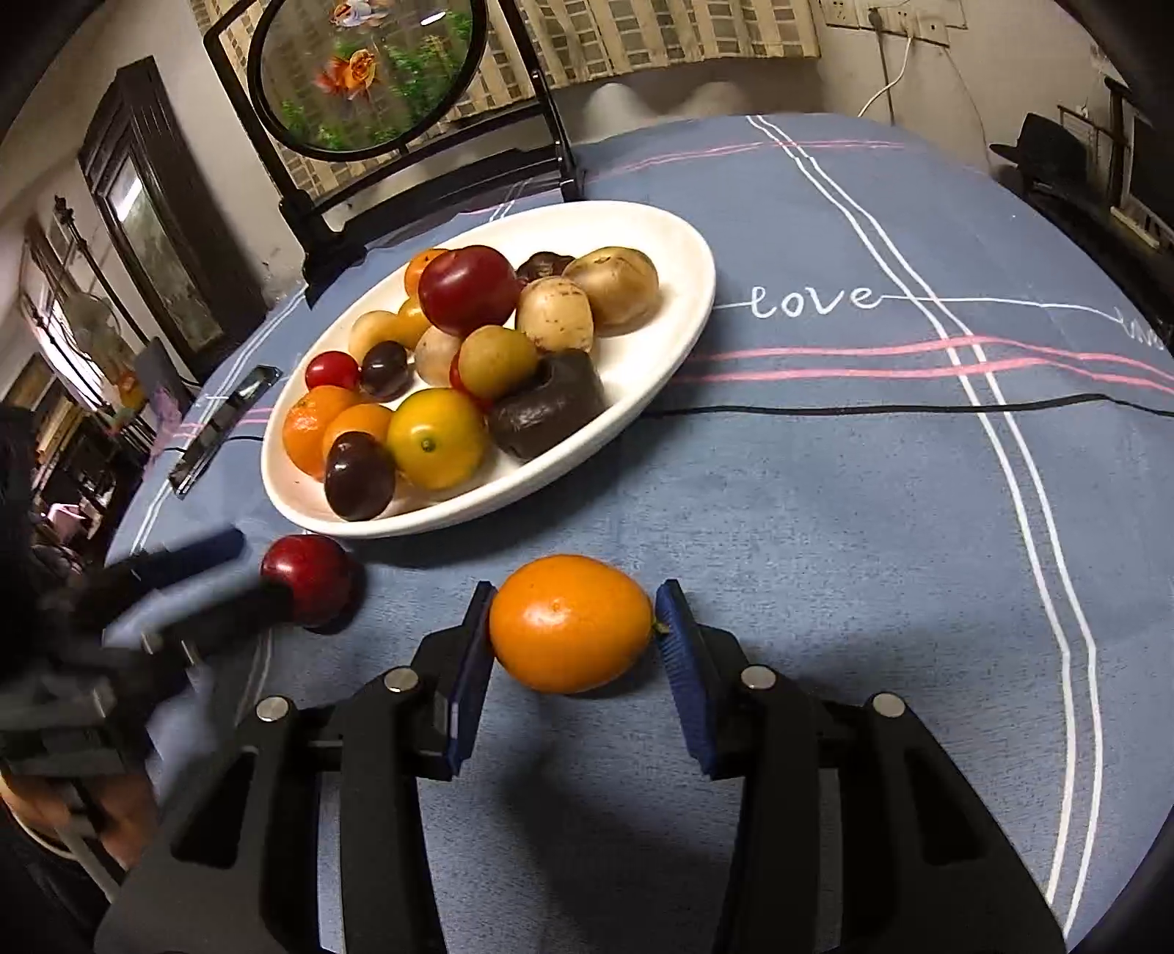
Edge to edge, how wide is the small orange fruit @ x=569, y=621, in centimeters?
Something like 3.8 centimeters.

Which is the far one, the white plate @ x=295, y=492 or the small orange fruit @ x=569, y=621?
The white plate is further.

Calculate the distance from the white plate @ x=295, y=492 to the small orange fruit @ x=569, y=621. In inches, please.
I'd say 6.3 inches.

